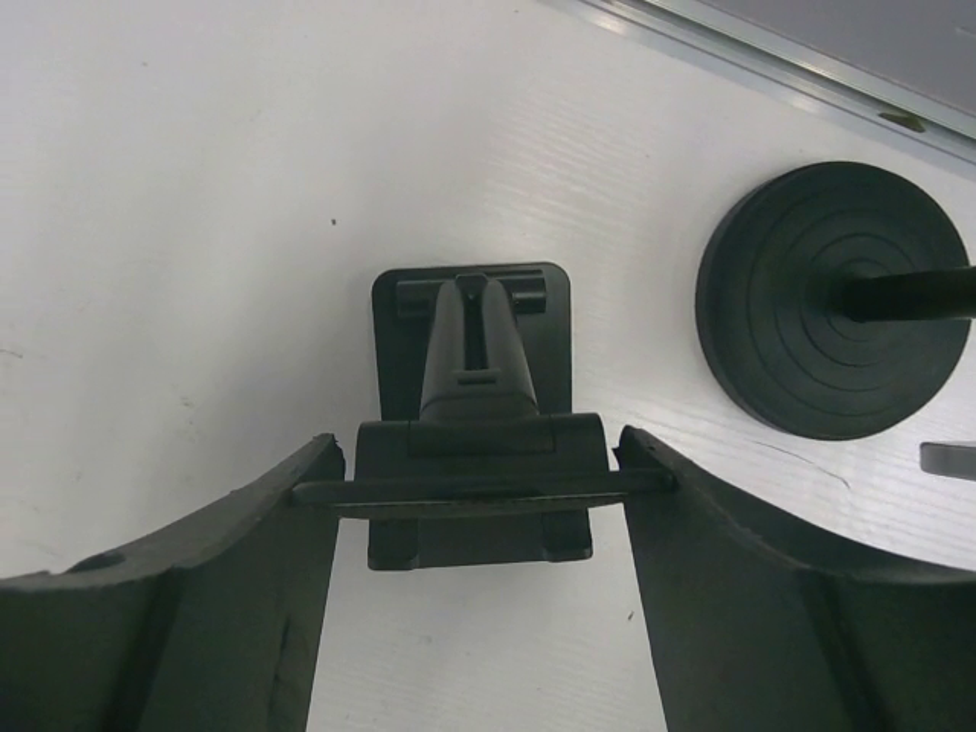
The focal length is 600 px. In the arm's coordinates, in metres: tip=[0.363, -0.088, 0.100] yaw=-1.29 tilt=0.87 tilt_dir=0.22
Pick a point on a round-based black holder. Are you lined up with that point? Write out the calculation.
Round-based black holder: pixel (834, 298)
Spot straight below the gripper: (484, 444)
Error right in the picture ≈ 0.141 m
Error up in the picture ≈ 0.046 m
Picture right, in the arm's axes = (cos(yaw), sin(yaw)) = (cos(-1.29), sin(-1.29)) = (0.277, -0.961)
Picture up, in the arm's axes = (-sin(yaw), cos(yaw)) = (0.961, 0.277)
Move = error right · picture right + error up · picture up = 0.141 · (0.277, -0.961) + 0.046 · (0.961, 0.277) = (0.083, -0.123) m
Goal = tip + move = (0.363, -0.088) + (0.083, -0.123) = (0.446, -0.211) m
Length of the move = √(0.083² + (-0.123)²) = 0.148 m
Lined up (within 0.02 m)? 0.148 ≥ 0.02, so no
